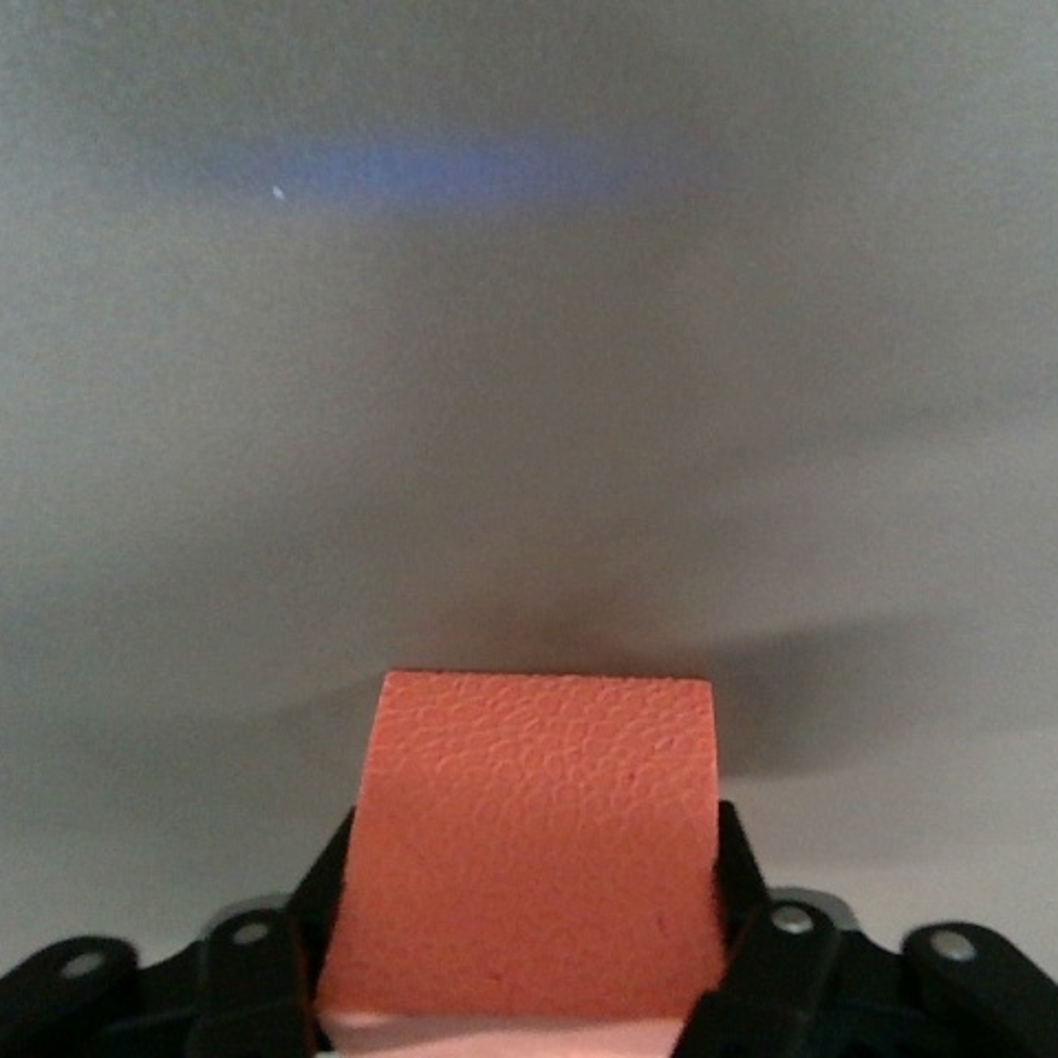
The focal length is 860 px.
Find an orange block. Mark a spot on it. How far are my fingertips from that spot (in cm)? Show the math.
Where the fingertips would meet: at (544, 843), depth ~ 16.4 cm
Orange block: at (534, 843), depth ~ 13.2 cm
Ahead = object depth - fingertip depth = 13.2 - 16.4 = -3.2 cm
Right of the fingertips ~ 0.1 cm
Down from the fingertips ~ -1.2 cm
Total distance = sqrt(ahead**2 + right**2 + down**2) = sqrt((-3.2)**2 + 0.1**2 + (-1.2)**2) = 3.4 cm
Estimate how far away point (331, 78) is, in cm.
9.3
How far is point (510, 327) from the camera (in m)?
0.111
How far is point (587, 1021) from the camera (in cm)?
11.6
